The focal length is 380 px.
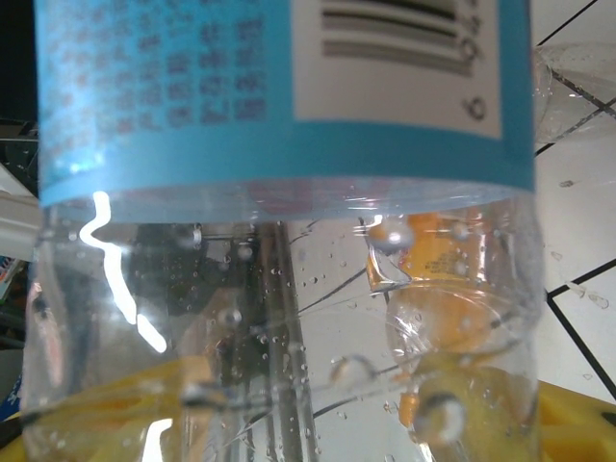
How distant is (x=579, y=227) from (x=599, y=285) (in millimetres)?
40

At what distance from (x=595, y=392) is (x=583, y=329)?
0.033 metres

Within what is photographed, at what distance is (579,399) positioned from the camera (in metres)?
0.066

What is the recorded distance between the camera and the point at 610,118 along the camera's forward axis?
0.252 meters

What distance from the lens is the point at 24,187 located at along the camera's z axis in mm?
256

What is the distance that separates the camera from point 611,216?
0.225 metres

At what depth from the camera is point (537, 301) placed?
232 millimetres

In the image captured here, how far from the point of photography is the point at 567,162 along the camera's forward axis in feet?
0.849

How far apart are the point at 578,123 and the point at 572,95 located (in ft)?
0.095

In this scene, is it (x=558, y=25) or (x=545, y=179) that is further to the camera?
(x=558, y=25)

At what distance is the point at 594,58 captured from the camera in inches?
11.06

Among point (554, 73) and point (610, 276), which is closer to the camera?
point (610, 276)

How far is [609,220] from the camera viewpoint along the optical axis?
0.224 metres

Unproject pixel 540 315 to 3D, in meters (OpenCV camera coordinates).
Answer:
(0.140, 0.048, 0.227)

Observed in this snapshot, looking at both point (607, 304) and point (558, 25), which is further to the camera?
point (558, 25)

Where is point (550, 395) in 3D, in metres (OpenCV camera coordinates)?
(0.044, 0.029, 0.068)

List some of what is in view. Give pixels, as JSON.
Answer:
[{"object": "clear wall", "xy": [289, 318]}]

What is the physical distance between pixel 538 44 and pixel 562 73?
5.0 centimetres
